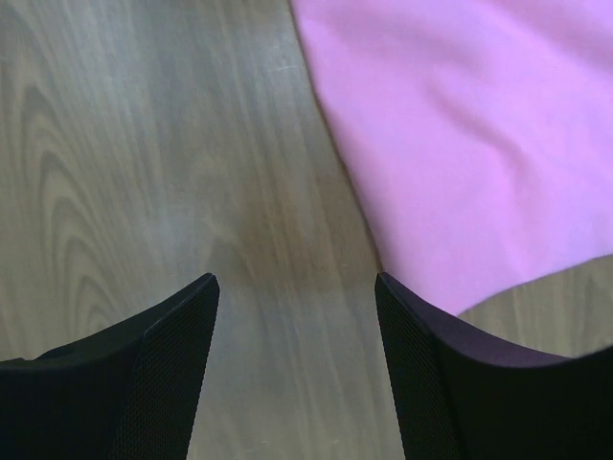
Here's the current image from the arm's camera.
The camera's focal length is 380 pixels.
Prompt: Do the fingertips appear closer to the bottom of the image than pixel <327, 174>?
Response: Yes.

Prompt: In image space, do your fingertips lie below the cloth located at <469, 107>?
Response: Yes.

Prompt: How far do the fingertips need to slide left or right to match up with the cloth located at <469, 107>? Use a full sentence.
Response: In the left-right direction, the cloth located at <469, 107> is displaced from the claw by 8.6 centimetres to the right.

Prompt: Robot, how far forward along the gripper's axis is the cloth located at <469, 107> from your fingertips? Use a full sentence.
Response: Looking down the gripper's axis, the fingertips are behind the cloth located at <469, 107> by 8.7 centimetres.

